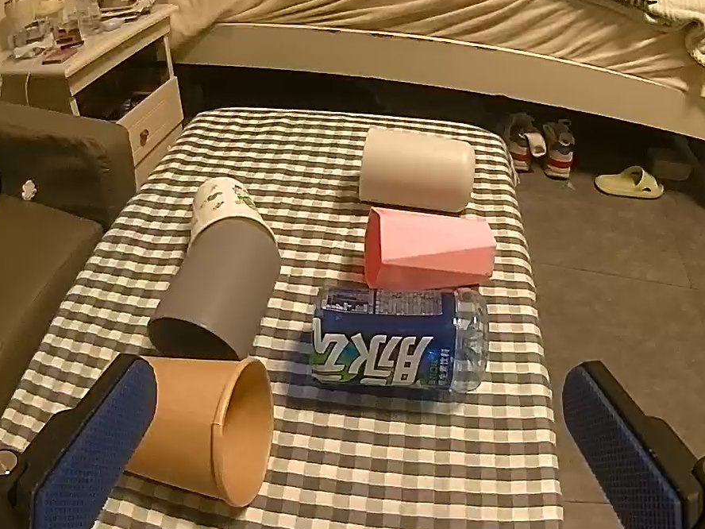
**Question:** Which is nearest the camera out of the brown paper cup at column 209, row 436 and the blue-labelled bottle at column 377, row 339?
**Answer:** the brown paper cup

**Question:** Looking at this picture, how long is the blue-labelled bottle at column 377, row 339? No need to be exact. Don't use digits.
**Answer:** eleven centimetres

**Question:** Tell me how wide the blue-labelled bottle at column 377, row 339 is. No need to be exact. Don't use digits.
**Answer:** six centimetres

